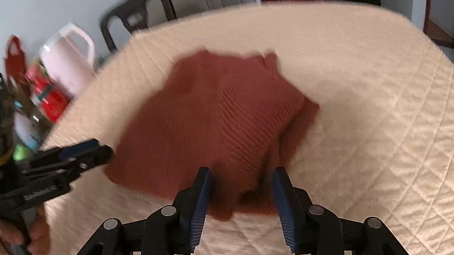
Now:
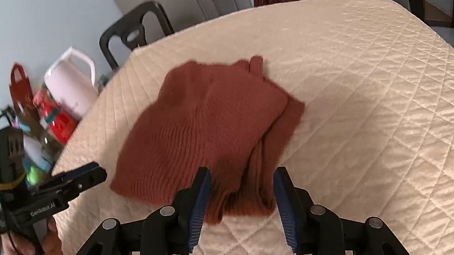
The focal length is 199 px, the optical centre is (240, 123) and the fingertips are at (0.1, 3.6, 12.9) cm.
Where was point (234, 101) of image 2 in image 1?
[252, 96]
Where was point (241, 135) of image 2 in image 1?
[256, 130]
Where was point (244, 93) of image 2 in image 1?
[260, 88]
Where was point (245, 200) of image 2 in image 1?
[261, 198]
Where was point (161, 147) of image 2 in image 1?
[166, 136]
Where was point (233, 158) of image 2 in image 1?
[247, 154]
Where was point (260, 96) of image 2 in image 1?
[277, 93]
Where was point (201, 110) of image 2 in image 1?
[212, 101]
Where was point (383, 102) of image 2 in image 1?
[393, 112]
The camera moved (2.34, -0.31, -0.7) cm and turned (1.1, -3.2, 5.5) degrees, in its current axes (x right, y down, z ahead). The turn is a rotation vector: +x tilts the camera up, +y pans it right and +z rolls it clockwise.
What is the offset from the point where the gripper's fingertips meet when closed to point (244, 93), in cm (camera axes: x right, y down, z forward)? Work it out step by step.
In image 1: (260, 88)
Lens distortion: small
With the camera's turn undone = (260, 88) rotated by (-1.1, 3.2, -5.5) degrees = (268, 89)
Disparity in x = 268 - 244 = 24 px
Pixels from centre = 268 - 240 = 28 px
Depth = (focal length * move right - pixels from centre * move ahead) / disparity = (199 * 2.34 - 28 * (-0.7)) / 24 = (465.66 - (-19.6)) / 24 = 485.26 / 24 = 20.2 cm
Right of the camera = (x - centre x) * depth / focal length = (244 - 240) * 20.2 / 199 = 0.4 cm
Down from the camera = (y - centre y) * depth / focal length = (93 - 123) * 20.2 / 199 = -3.0 cm
From the fingertips = (right, down, depth) - fingertips = (0.4, -3.0, 20.2) - (0.1, 3.6, 12.9) = (0.3, -6.6, 7.3) cm
Between the fingers? no
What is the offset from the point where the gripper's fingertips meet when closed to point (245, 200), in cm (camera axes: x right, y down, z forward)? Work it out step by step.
In image 1: (261, 198)
Lens distortion: small
With the camera's turn undone = (261, 198) rotated by (-1.1, 3.2, -5.5) degrees = (280, 200)
Disparity in x = 280 - 245 = 35 px
Pixels from centre = 280 - 240 = 40 px
Depth = (focal length * move right - pixels from centre * move ahead) / disparity = (199 * 2.34 - 40 * (-0.7)) / 35 = (465.66 - (-28)) / 35 = 493.66 / 35 = 14.1 cm
Right of the camera ≈ 0.4 cm
Down from the camera ≈ 5.8 cm
From the fingertips = (right, down, depth) - fingertips = (0.4, 5.8, 14.1) - (0.1, 3.6, 12.9) = (0.3, 2.2, 1.2) cm
Between the fingers? no
